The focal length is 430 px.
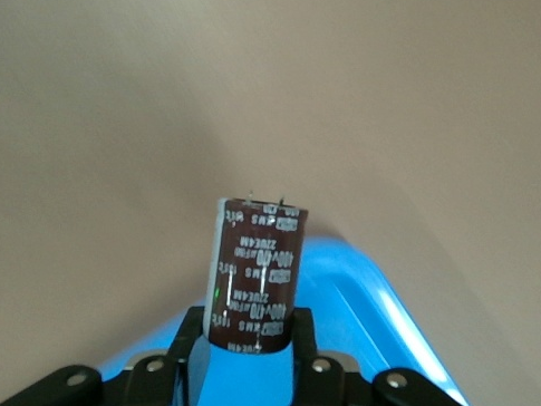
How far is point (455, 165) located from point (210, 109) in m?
0.15

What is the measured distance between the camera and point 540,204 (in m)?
0.25

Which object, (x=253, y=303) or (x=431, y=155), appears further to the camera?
(x=431, y=155)

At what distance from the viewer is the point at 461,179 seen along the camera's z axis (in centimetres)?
25.4

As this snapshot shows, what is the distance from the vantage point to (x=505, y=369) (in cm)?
25.2

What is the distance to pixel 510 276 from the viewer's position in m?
0.25

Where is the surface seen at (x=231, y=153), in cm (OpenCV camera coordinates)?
(-2.3, -3.0, 25.8)

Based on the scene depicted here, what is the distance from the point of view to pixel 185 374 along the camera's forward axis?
126 mm

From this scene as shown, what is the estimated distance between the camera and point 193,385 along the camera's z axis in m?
0.14

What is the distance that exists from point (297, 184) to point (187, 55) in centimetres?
10.3

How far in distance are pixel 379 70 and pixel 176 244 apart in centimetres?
16.0

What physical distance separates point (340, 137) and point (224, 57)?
8.5cm

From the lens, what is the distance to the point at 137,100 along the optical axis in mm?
260

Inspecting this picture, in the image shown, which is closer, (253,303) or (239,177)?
(253,303)

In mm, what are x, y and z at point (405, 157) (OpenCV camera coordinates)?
(80, -27, 255)

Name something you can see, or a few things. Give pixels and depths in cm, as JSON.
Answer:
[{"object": "brown capacitor", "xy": [255, 271], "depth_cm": 13.5}]

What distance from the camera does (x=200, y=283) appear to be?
25.8cm
